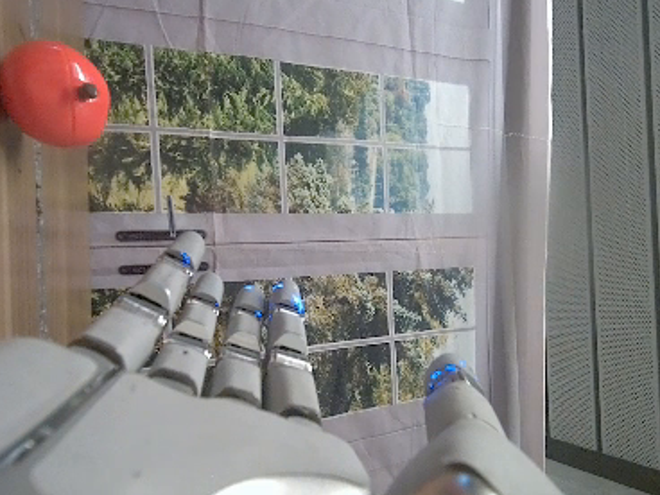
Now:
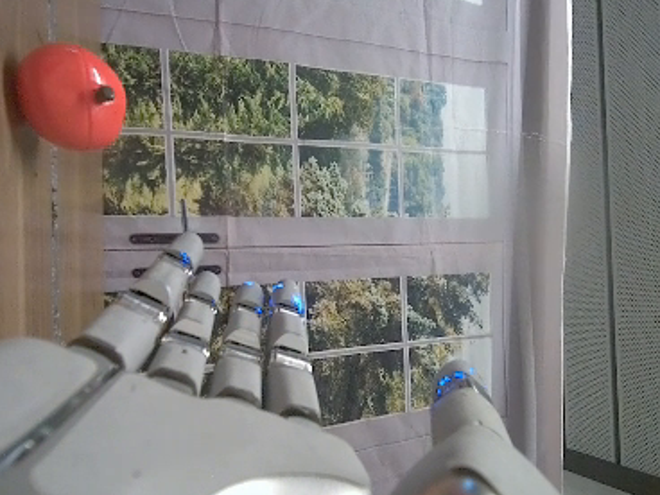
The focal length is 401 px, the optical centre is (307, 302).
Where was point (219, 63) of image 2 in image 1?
[204, 59]
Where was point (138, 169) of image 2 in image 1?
[124, 166]
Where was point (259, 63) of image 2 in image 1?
[244, 60]
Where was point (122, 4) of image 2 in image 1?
[105, 1]
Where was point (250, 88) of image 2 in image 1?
[235, 85]
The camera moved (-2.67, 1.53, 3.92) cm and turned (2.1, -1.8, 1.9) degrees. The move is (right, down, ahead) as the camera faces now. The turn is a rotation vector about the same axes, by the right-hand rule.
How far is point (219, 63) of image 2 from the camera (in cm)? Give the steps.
Match in image 1: (204, 59)
Lens distortion: small, but non-square pixels can throw off triangulation
Depth ~ 58.2 cm
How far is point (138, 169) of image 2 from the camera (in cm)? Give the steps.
Match in image 1: (124, 166)
Lens distortion: small, but non-square pixels can throw off triangulation
Depth ~ 55.9 cm
